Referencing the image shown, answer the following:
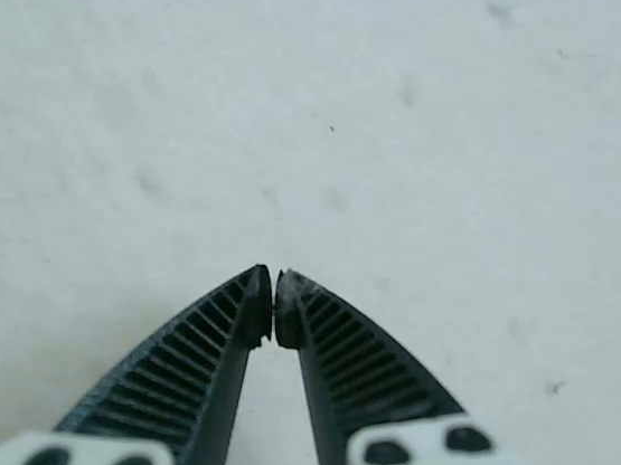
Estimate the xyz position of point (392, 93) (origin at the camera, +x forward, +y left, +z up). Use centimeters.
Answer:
(20.7, -3.3, 5.7)

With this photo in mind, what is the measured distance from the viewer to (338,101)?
0.200m

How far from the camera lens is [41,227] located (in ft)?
0.544

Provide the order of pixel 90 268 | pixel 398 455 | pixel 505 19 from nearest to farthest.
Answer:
pixel 398 455 → pixel 90 268 → pixel 505 19

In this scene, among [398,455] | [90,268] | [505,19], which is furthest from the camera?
[505,19]

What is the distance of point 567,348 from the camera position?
19.6 cm

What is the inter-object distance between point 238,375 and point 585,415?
0.141 metres

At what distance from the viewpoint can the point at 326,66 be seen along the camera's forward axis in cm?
20.3

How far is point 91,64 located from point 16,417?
0.122 metres

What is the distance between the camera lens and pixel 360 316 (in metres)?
0.112

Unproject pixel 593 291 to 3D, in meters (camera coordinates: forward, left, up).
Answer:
(0.205, -0.111, -0.023)

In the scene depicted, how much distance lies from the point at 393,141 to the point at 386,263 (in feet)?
0.163

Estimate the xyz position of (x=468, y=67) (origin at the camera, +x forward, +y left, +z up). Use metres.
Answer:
(0.221, -0.068, 0.072)

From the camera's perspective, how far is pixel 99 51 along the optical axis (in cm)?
18.7

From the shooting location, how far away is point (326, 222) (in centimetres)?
18.6

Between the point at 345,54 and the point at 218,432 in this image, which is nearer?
the point at 218,432

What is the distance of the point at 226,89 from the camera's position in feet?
0.630

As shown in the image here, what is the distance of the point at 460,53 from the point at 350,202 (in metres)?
0.089

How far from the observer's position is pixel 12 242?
6.40 inches

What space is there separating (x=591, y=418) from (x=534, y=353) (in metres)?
0.030

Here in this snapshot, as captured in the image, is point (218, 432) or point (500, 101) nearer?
point (218, 432)

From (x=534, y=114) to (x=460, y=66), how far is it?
3.9cm
